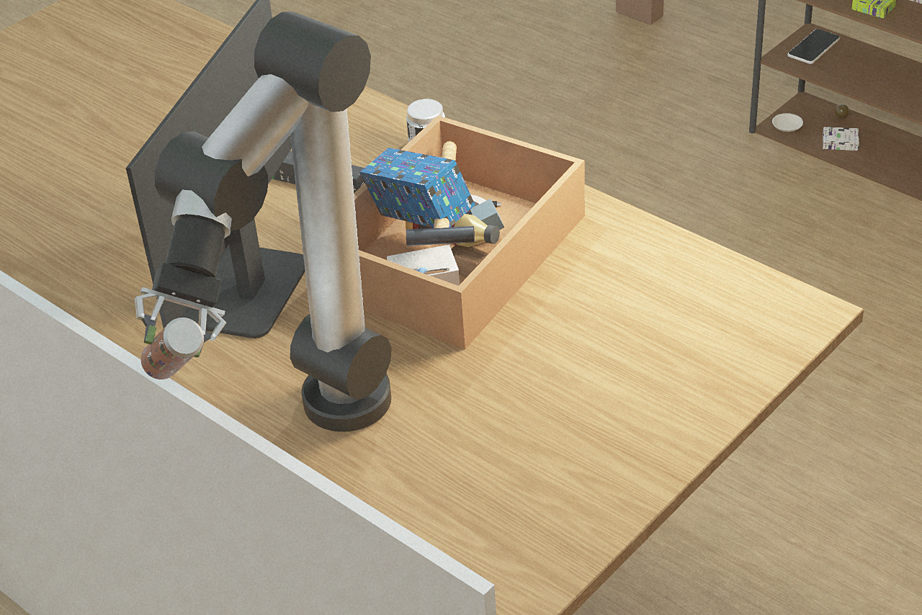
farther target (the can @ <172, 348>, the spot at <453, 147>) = spot at <453, 147>
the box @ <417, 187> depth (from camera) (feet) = 8.6
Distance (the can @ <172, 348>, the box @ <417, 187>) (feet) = 2.3
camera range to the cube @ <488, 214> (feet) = 9.0
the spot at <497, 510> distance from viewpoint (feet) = 7.6
